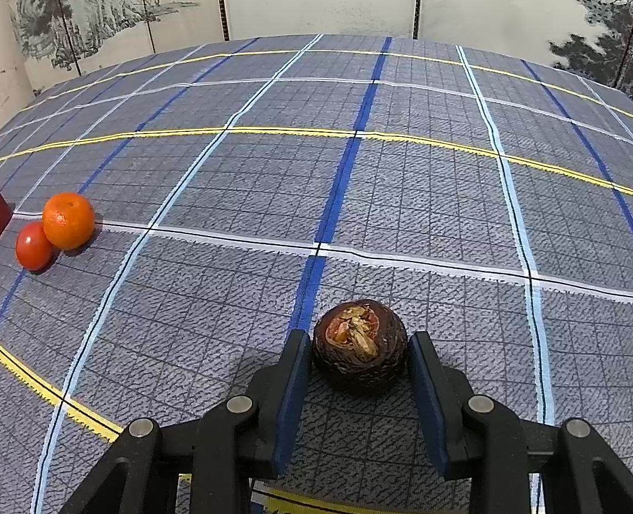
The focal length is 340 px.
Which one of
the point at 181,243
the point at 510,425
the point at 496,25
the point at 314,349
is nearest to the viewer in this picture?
the point at 510,425

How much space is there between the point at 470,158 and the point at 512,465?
19.8 centimetres

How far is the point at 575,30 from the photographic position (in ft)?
1.398

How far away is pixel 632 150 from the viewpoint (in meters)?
0.215

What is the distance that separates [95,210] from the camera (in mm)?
202

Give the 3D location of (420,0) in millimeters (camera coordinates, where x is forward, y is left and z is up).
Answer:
(571, -215, 589)

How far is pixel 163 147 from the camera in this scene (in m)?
0.242

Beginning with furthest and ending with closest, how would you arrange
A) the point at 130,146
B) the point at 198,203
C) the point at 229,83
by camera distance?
the point at 229,83, the point at 130,146, the point at 198,203

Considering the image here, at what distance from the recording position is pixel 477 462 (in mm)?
59

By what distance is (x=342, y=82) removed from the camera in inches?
11.53

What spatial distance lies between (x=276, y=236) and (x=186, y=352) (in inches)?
2.82

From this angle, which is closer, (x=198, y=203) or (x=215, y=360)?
(x=215, y=360)

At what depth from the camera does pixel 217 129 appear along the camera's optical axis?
0.249m

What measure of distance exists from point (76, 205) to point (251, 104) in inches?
6.87

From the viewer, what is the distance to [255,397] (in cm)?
8.3

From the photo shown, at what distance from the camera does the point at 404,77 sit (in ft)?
0.980

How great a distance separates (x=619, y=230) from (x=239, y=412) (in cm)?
23.5

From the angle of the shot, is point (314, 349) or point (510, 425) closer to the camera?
point (510, 425)

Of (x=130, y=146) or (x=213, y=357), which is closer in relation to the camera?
(x=213, y=357)

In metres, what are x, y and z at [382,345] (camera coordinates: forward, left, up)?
(0.104, -0.021, -0.029)

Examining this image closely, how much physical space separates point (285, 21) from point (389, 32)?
0.857 feet

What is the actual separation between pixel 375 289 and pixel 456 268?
40mm

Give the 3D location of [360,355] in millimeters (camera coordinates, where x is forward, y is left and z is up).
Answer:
(103, -14, -31)
